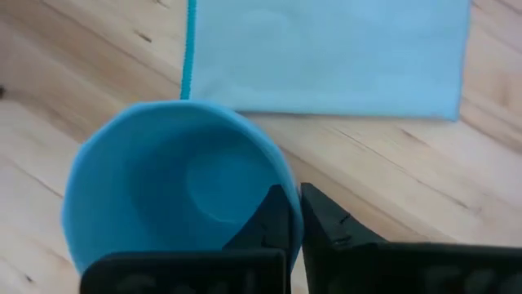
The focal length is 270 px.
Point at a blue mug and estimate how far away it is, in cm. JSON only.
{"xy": [178, 167], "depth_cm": 14.5}
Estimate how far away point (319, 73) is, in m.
0.171
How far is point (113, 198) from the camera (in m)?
0.115
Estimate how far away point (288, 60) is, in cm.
17.3
